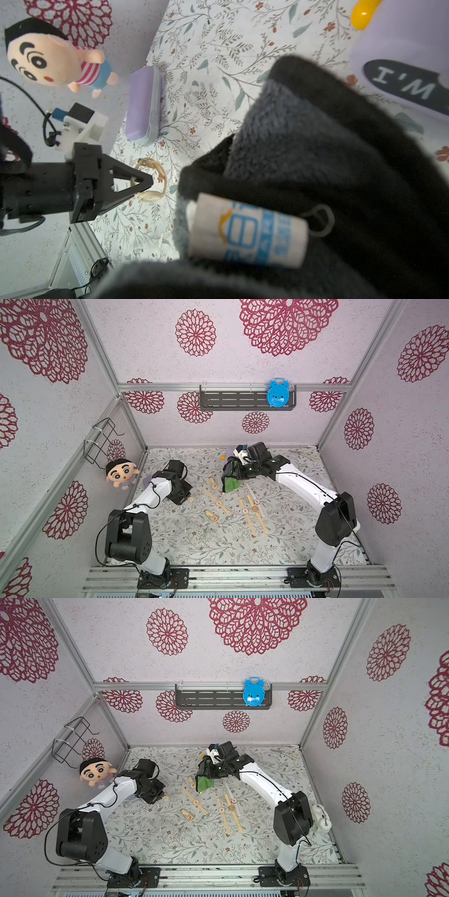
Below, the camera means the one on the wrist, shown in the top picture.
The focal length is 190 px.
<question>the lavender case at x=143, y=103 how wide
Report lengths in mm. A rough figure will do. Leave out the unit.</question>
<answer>73</answer>
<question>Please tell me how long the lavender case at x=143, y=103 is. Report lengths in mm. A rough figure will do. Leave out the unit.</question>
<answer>175</answer>
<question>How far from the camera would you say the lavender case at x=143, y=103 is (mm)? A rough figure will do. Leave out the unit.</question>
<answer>430</answer>
